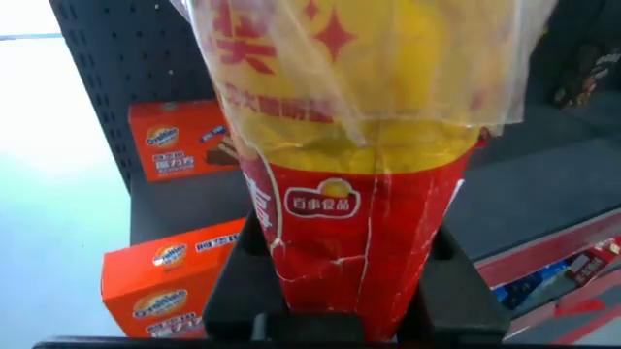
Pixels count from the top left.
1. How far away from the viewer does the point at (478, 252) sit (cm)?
41.6 cm
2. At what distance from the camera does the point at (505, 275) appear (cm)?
44.0 cm
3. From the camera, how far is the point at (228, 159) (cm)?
49.3 cm
